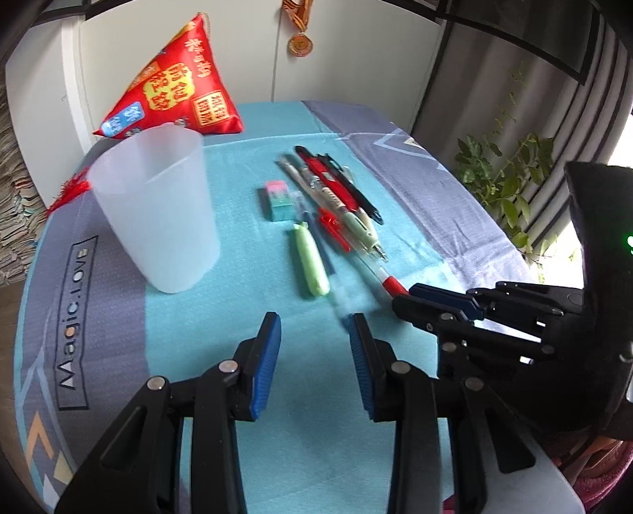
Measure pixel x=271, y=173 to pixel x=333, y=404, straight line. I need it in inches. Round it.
~9 inches

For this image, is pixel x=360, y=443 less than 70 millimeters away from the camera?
no

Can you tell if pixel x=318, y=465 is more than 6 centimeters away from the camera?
yes

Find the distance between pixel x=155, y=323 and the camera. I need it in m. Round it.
~0.14 meters

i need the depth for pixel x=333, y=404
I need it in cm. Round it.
~13 centimeters

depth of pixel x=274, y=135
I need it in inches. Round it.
~12 inches

